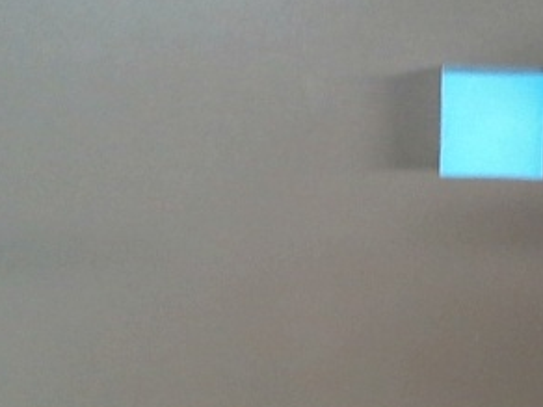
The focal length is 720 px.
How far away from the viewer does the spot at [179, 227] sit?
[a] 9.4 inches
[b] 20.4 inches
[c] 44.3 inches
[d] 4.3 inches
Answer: [b]
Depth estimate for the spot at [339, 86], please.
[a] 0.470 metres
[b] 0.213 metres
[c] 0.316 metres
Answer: [a]
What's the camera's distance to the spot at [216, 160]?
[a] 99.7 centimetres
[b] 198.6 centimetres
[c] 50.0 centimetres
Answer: [c]
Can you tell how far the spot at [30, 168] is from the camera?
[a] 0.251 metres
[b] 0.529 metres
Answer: [b]
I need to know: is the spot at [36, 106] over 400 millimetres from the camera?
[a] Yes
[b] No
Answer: [a]
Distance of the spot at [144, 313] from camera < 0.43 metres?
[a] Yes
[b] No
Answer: [b]
